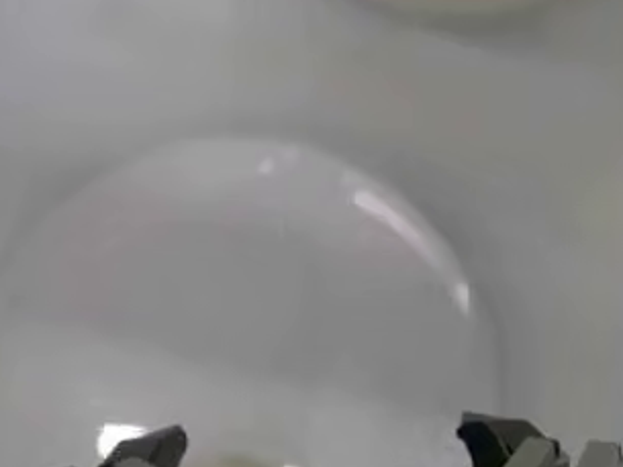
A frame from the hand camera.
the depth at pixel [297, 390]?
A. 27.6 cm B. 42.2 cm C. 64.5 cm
B
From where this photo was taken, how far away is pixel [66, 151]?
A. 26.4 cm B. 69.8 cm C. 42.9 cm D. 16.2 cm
C
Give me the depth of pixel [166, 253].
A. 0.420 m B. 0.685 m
A
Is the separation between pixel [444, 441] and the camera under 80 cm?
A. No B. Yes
B
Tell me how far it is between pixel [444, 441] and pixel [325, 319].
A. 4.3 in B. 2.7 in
A
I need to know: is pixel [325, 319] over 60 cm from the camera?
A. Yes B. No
B
